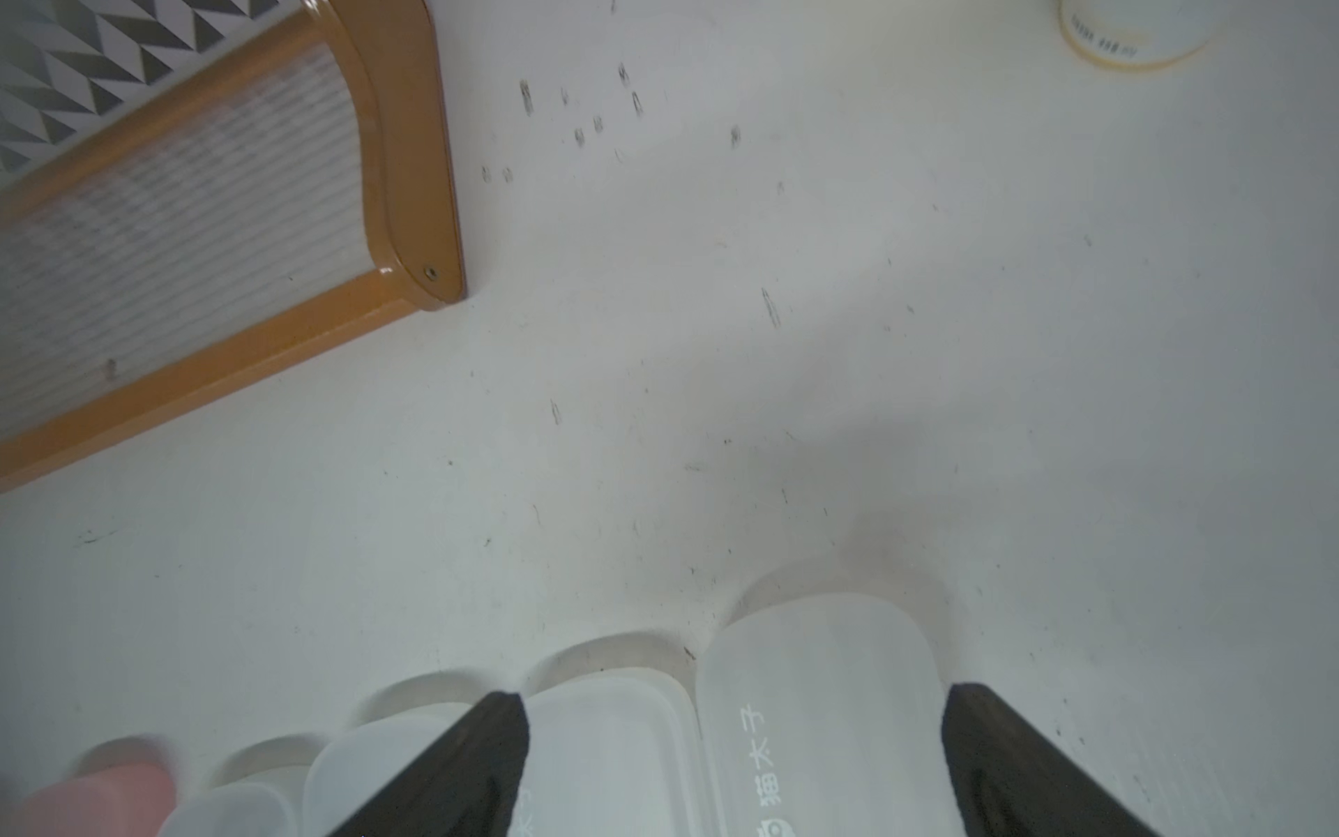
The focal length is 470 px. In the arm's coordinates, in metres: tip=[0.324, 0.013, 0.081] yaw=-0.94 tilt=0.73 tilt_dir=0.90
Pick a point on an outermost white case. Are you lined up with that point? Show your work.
Outermost white case: pixel (818, 689)
Where the gripper would land, going straight down: (759, 642)
Offset right in the image ≈ 0.018 m
Offset up in the image ≈ -0.012 m
Image right, in the arm's axes = (cos(yaw), sin(yaw)) = (cos(-0.94), sin(-0.94)) = (0.590, -0.808)
Image up, in the arm's axes = (-sin(yaw), cos(yaw)) = (0.808, 0.590)
Move = offset right × image right + offset up × image up = 0.018 × (0.590, -0.808) + (-0.012) × (0.808, 0.590) = (0.001, -0.022) m
New position = tip + move = (0.324, 0.013) + (0.001, -0.022) = (0.325, -0.009) m
Distance to move = √(0.001² + (-0.022)²) = 0.022 m
Lined up (within 0.02 m)? 0.022 ≥ 0.02, so no
